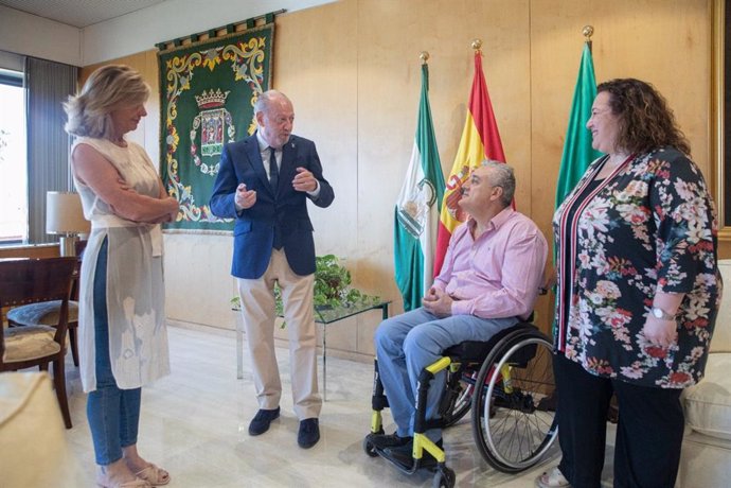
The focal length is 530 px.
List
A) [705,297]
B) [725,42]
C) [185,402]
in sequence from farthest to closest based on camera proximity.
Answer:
[185,402] → [725,42] → [705,297]

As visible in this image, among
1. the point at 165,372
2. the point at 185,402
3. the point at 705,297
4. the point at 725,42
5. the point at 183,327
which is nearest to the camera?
the point at 705,297

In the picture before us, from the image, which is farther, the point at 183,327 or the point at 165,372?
the point at 183,327

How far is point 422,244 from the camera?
9.30ft

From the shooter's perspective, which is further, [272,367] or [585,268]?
[272,367]

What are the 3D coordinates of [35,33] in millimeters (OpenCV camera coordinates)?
(-2926, -1864, 4684)

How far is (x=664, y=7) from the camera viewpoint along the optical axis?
2.45 metres

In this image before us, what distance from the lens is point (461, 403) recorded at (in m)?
2.46

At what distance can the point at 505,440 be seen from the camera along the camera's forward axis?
7.48ft

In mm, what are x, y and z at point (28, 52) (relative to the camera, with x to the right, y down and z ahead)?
(-2959, -1677, 4633)

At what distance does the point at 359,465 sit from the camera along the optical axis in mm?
2061

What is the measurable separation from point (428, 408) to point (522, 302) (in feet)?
1.73

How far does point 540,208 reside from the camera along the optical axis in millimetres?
2807

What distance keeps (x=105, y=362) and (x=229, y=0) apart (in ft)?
10.4

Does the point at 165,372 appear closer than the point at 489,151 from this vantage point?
Yes

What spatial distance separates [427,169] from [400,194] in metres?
0.21

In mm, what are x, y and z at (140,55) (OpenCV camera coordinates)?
(-1948, -1627, 4570)

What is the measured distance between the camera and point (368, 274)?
11.2 ft

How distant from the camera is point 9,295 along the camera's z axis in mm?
2174

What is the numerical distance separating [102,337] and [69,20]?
431cm

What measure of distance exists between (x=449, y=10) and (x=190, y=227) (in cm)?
260

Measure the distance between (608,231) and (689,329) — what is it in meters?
0.35

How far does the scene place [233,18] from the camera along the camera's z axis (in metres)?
3.97
